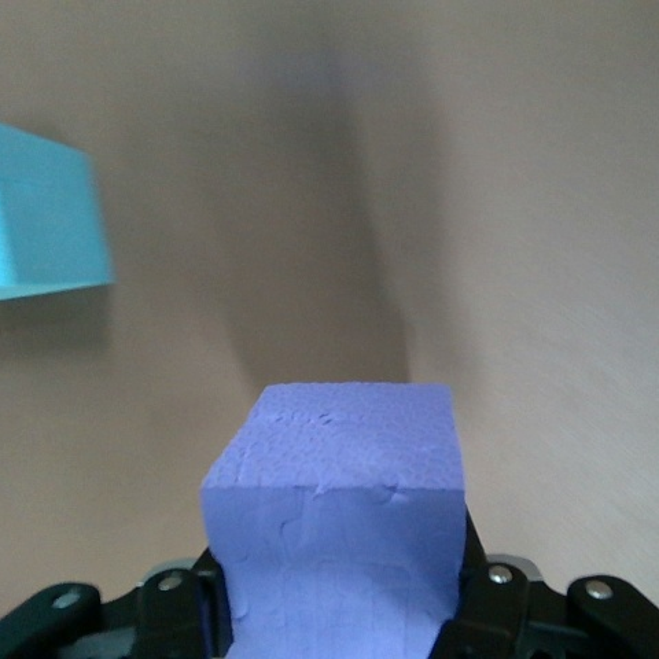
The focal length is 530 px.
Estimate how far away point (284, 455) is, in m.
0.122
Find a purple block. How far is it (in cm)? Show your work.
Position in the image: (334, 508)
Edge pixels: (205, 521), (464, 521)
Apparent size = 464 - 205 = 259 px
True size ~ 5.5 cm
Depth = focal length * true size / apparent size = 530 * 5.5 / 259 = 11.3 cm
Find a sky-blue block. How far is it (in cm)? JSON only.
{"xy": [22, 213], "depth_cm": 19.1}
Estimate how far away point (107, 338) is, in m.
0.245
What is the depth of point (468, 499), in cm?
22.9
